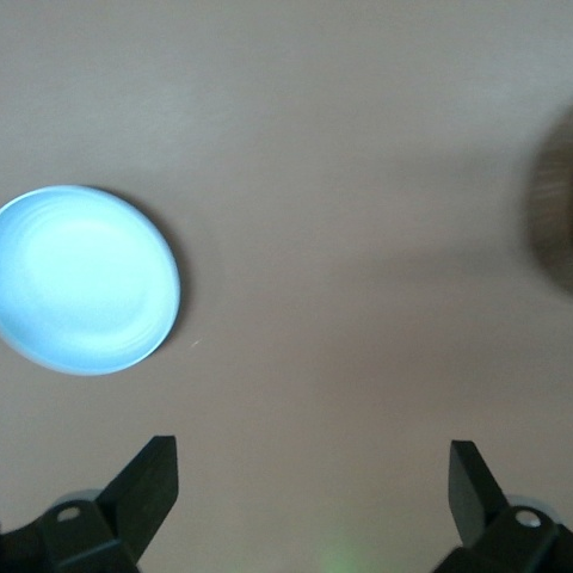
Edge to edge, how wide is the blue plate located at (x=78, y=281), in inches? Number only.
7.8
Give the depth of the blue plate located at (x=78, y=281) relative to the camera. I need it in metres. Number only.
0.481
